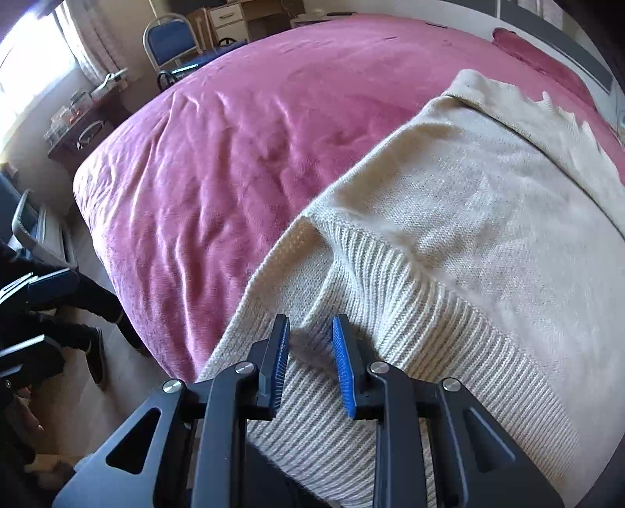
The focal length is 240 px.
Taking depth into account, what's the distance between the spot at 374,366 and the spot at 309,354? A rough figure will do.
about 5 cm
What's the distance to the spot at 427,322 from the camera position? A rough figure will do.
about 11 cm
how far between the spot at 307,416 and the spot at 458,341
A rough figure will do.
about 9 cm
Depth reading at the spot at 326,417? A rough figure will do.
about 11 cm
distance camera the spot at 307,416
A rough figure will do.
about 11 cm
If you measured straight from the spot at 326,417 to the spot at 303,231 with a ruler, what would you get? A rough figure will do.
about 11 cm
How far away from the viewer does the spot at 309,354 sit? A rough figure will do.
about 12 cm
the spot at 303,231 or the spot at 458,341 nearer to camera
the spot at 458,341
